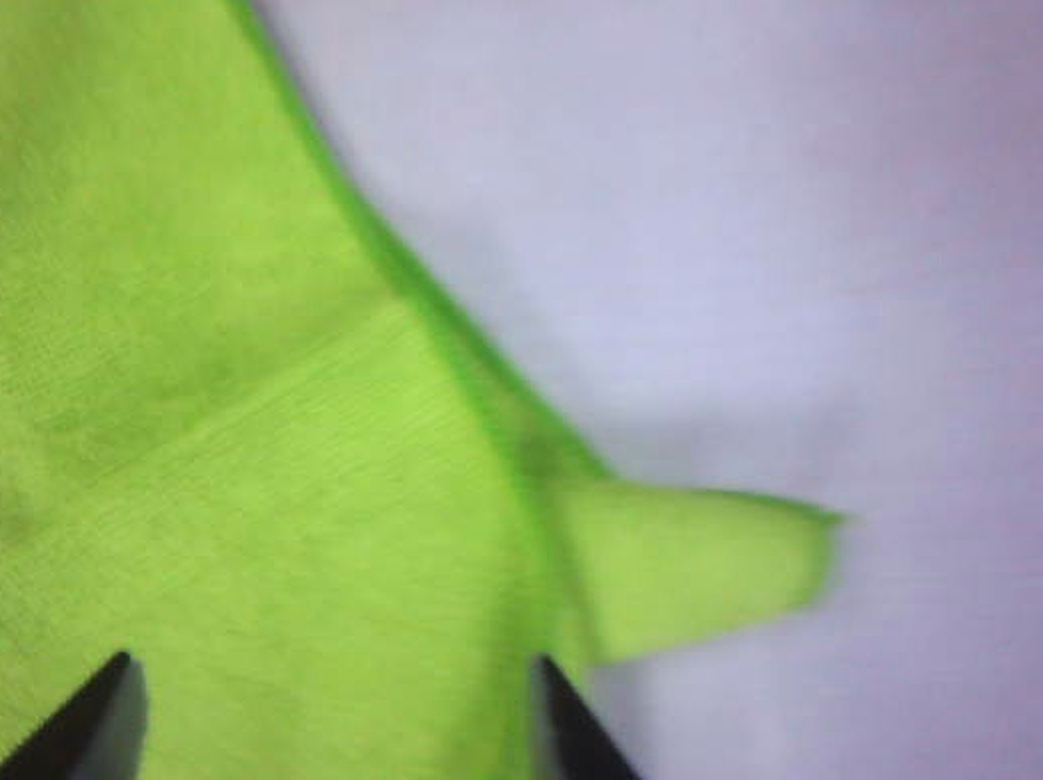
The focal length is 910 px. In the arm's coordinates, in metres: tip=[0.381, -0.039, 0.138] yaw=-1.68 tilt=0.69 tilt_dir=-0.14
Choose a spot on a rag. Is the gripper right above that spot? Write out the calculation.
Rag: at (163, 483)
Where the gripper would land: (359, 573)
Error right in the picture: about -0.040 m
Error up in the picture: about 0.017 m
Picture right, in the arm's axes = (cos(yaw), sin(yaw)) = (cos(-1.68), sin(-1.68)) = (-0.109, -0.994)
Picture up, in the arm's axes = (-sin(yaw), cos(yaw)) = (0.994, -0.109)
Move = error right * picture right + error up * picture up = -0.040 * (-0.109, -0.994) + 0.017 * (0.994, -0.109) = (0.021, 0.038) m
Goal = tip + move = (0.381, -0.039) + (0.021, 0.038) = (0.402, -0.001) m
Distance to move = sqrt(0.021^2 + 0.038^2) = 0.043 m
Lined up (within 0.02 m)? 0.043 >= 0.02, so no
